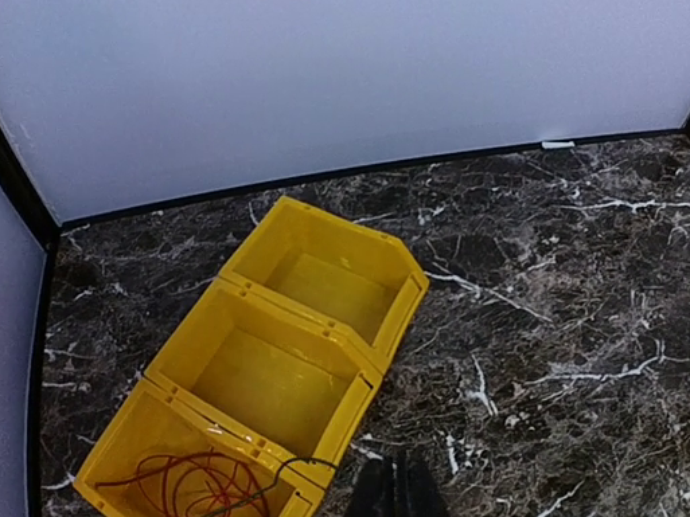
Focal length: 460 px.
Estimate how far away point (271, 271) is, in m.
0.514
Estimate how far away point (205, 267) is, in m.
0.518
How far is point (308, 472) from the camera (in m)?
0.338
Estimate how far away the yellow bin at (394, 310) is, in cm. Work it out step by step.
Actual size ≈ 18.2 cm
Edges: (257, 226), (410, 319)
Size in the image = √((410 - 257)² + (319 - 226)²) = 179 px
Depth = focal length × actual size / size in the image = 460 × 18.2 / 179 = 46.8 cm
